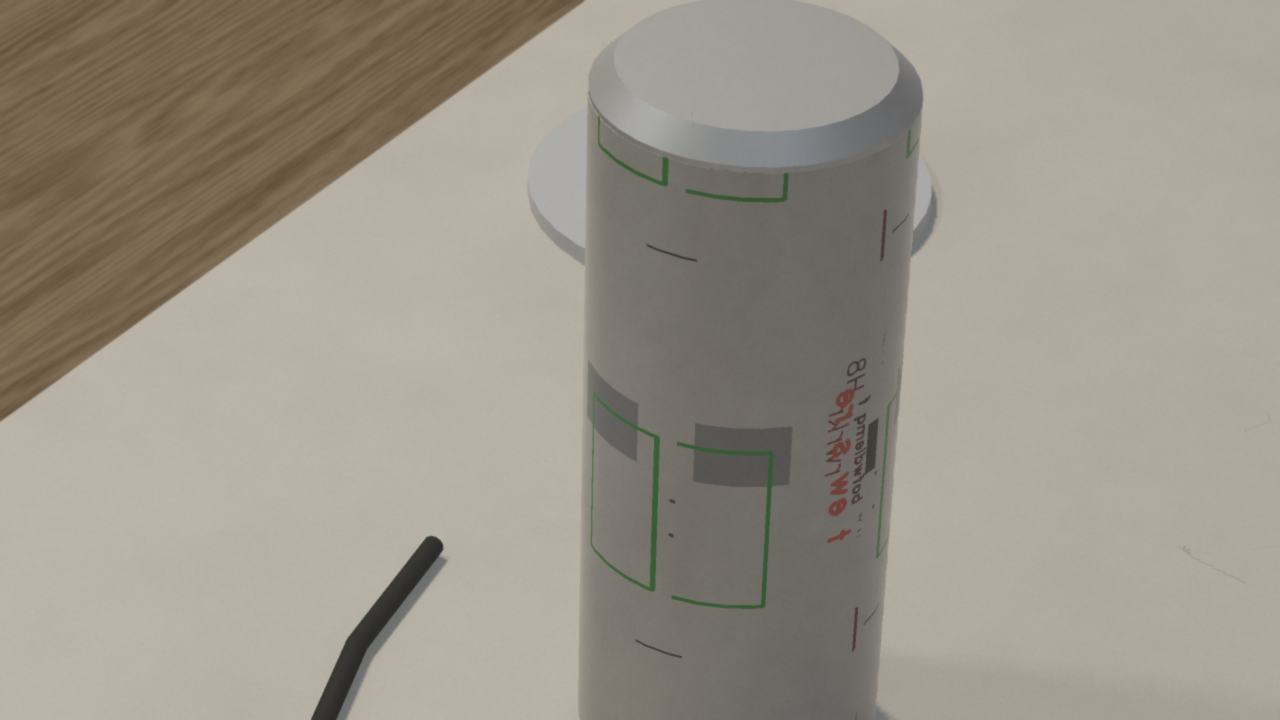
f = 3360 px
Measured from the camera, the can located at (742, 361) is fifty-three centimetres away.
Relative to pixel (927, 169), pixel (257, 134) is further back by one hundred forty-one centimetres.
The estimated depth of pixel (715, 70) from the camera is fifty-three centimetres.
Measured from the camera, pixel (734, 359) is fifty-three centimetres away.
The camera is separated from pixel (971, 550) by sixty-five centimetres.
